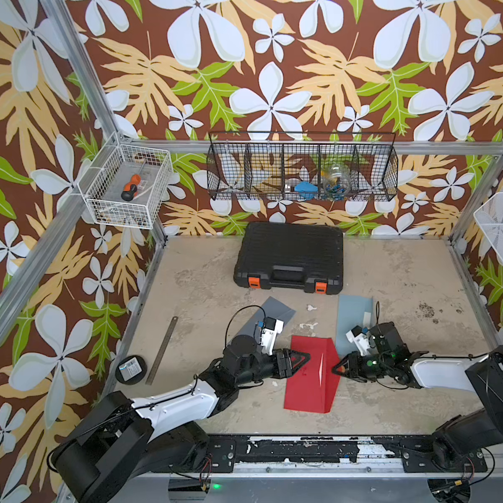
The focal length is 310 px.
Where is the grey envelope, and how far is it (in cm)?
(273, 309), 103.2 cm
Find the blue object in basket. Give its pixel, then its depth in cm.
(307, 189), 96.5 cm
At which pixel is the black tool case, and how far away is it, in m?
(274, 255), 1.101 m
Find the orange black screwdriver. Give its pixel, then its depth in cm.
(130, 190), 81.2 cm
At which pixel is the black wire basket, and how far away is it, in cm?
(256, 166), 99.8 cm
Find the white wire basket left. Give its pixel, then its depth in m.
(126, 185), 0.819 m
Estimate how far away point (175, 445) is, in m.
0.588
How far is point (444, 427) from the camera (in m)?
0.668
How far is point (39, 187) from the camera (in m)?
0.658
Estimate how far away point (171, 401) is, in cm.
52.5
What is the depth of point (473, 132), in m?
0.938
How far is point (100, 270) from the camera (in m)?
0.879
